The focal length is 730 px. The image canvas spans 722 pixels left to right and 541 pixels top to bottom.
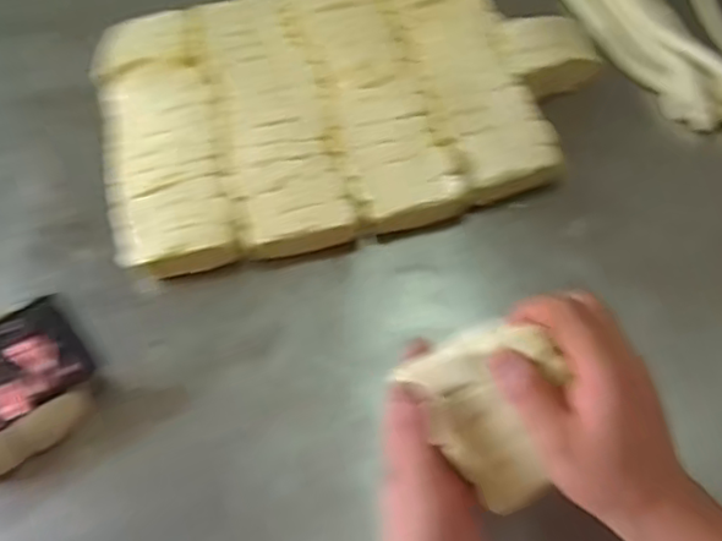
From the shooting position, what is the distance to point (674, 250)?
64.9cm

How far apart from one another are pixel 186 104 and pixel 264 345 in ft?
0.927

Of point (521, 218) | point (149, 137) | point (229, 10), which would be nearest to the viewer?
point (521, 218)

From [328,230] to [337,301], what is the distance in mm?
68

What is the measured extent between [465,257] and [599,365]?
0.927 ft

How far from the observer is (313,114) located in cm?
74.6

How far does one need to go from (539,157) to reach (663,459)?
0.369 metres

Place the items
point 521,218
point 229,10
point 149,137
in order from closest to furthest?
1. point 521,218
2. point 149,137
3. point 229,10

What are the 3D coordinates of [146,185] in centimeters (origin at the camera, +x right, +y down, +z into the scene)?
(-20.6, -8.2, 73.1)

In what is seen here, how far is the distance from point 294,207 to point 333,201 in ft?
0.121

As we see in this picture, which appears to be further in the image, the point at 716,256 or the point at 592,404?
the point at 716,256

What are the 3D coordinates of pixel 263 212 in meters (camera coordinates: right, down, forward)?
(-0.089, -0.054, 0.689)

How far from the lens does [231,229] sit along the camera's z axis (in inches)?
26.93

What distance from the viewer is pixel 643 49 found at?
0.764 metres

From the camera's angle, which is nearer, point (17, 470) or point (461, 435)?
point (461, 435)

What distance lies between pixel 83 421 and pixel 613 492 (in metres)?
0.453

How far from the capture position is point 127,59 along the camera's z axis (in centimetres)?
83.9

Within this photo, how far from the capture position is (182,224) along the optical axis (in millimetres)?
696

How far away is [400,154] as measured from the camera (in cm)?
70.0

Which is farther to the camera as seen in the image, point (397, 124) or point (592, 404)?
point (397, 124)

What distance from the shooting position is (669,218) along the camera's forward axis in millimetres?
676

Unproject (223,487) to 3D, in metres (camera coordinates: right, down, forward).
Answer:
(-0.108, 0.172, 0.590)

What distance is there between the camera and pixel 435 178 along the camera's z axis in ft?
2.243
